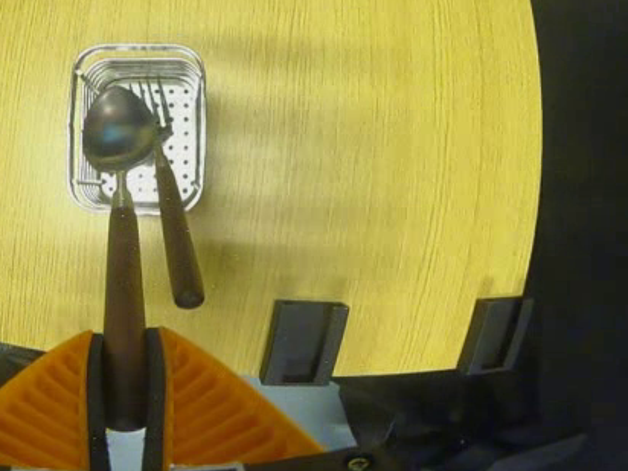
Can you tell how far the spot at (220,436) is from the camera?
The depth is 3.7 in.
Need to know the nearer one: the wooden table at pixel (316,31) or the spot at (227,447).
The spot at (227,447) is in front.
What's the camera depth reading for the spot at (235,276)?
Its depth is about 14.3 in.
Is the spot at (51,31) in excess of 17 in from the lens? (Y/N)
N
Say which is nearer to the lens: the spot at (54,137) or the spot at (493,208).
It's the spot at (54,137).
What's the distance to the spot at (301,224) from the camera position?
Its depth is about 14.5 in.
